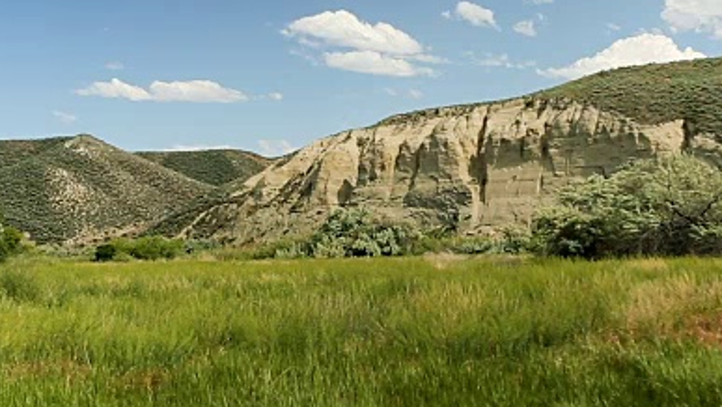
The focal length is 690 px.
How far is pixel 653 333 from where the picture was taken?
645 cm

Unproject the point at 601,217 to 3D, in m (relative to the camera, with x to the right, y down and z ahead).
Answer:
(8.89, 0.52, 25.32)

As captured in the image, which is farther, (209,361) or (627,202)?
(627,202)

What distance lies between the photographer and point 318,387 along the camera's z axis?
14.2ft

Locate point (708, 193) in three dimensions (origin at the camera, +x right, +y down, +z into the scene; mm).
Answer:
(12774, -376, 25164)

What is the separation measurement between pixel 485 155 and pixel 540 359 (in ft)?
172

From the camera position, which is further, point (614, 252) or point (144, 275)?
point (614, 252)

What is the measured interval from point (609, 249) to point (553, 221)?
2.58 meters

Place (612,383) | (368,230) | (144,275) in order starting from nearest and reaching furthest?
(612,383)
(144,275)
(368,230)

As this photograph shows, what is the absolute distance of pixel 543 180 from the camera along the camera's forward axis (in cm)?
5200

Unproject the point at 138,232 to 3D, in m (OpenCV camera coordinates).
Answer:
(-24.86, 3.24, 77.85)

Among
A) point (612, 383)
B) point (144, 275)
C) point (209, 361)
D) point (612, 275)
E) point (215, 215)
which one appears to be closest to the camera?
point (612, 383)

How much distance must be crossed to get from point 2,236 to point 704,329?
63.3 metres

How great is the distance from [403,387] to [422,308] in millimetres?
3901

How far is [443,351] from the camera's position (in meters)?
6.07

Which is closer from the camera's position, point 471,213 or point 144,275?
point 144,275

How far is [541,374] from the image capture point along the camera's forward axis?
15.3ft

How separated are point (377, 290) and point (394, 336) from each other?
15.2ft

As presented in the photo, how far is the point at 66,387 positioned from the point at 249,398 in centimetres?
140

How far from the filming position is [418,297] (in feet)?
31.1

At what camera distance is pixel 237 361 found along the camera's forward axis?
5.71m

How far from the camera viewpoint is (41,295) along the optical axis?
36.4 ft

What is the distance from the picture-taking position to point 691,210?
25.0m
